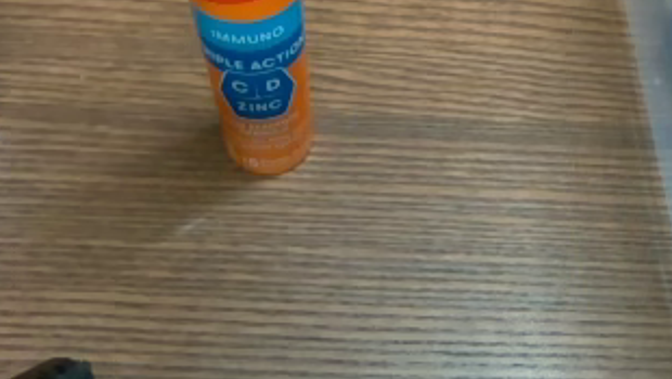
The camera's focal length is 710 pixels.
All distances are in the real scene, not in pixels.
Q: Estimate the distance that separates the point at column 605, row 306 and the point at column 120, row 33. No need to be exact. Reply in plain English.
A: Around 7 in.
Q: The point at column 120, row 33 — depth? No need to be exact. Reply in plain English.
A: Somewhere near 10 in.
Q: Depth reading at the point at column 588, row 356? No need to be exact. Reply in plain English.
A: About 8 in from the camera.
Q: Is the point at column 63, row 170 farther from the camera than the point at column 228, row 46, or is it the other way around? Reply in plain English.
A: It would be the point at column 63, row 170.
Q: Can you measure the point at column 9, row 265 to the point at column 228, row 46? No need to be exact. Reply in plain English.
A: About 4 in, straight-line.
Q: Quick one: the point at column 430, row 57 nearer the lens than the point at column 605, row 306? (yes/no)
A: No
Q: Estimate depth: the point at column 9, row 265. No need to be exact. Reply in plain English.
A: I'd estimate 8 in.
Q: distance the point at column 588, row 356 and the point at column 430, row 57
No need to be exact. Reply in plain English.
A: Around 5 in, point to point.
